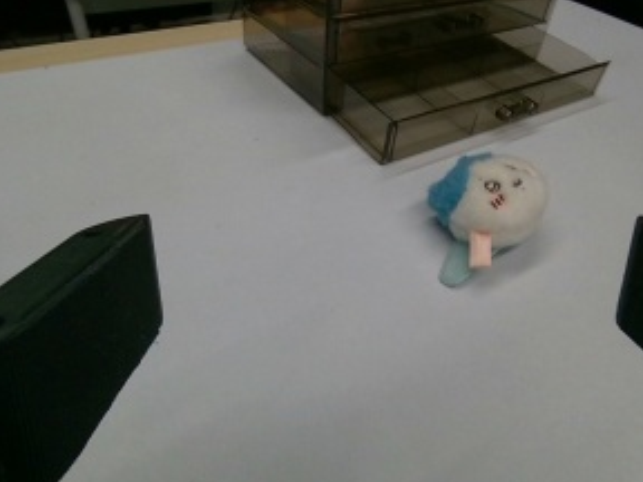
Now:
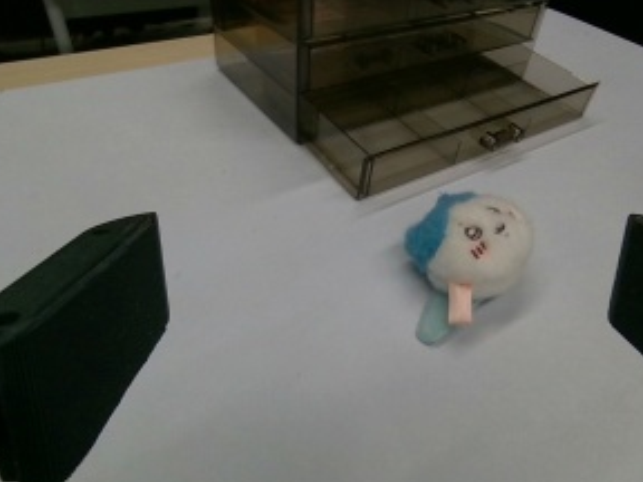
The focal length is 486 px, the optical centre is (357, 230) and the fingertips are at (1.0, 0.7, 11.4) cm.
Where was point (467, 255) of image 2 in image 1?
[487, 206]
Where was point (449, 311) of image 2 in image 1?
[470, 256]
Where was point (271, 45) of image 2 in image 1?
[299, 25]
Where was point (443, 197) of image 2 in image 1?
[463, 158]
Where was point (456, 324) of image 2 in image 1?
[477, 268]
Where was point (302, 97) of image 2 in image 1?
[329, 69]
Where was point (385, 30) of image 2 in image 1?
[407, 7]
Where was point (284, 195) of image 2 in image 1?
[313, 160]
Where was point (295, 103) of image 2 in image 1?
[323, 76]
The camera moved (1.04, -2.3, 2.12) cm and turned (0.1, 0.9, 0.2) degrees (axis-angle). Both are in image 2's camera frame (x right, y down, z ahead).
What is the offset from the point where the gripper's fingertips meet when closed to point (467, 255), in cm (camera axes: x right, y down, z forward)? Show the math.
In image 1: (487, 206)
Lens distortion: small
Without the rotation = (487, 206) rotated by (-0.1, -0.9, -0.2) degrees = (479, 207)
Disparity in y = 207 − 255 = -48 px
Pixels from centre = 207 − 230 = -23 px
Depth = (focal length × move down − pixels from centre × move ahead) ÷ disparity = (486 × (-2.3) − (-23) × 2.12) ÷ (-48) = (-1117.8 − (-48.76)) ÷ (-48) = -1069.04 ÷ (-48) = 22.3 cm
Right of the camera = (x − centre x) × depth ÷ focal length = (467 − 357) × 22.3 ÷ 486 = 5.0 cm
Down from the camera = (y − centre y) × depth ÷ focal length = (255 − 230) × 22.3 ÷ 486 = 1.1 cm
From the fingertips = (right, down, depth) − fingertips = (5.0, 1.1, 22.3) − (1.0, 0.7, 11.4) = (4.0, 0.4, 10.9) cm
Between the fingers? no
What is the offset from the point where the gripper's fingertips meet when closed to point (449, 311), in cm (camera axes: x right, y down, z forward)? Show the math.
In image 1: (470, 256)
Lens distortion: small
Without the rotation = (470, 256) rotated by (-0.1, -0.9, -0.2) degrees = (462, 256)
Disparity in y = 256 − 311 = -55 px
Pixels from centre = 256 − 230 = 26 px
Depth = (focal length × move down − pixels from centre × move ahead) ÷ disparity = (486 × (-2.3) − 26 × 2.12) ÷ (-55) = (-1117.8 − 55.12) ÷ (-55) = -1172.92 ÷ (-55) = 21.3 cm
Right of the camera = (x − centre x) × depth ÷ focal length = (449 − 357) × 21.3 ÷ 486 = 4.0 cm
Down from the camera = (y − centre y) × depth ÷ focal length = (311 − 230) × 21.3 ÷ 486 = 3.5 cm
From the fingertips = (right, down, depth) − fingertips = (4.0, 3.5, 21.3) − (1.0, 0.7, 11.4) = (3.0, 2.8, 9.9) cm
Between the fingers? no
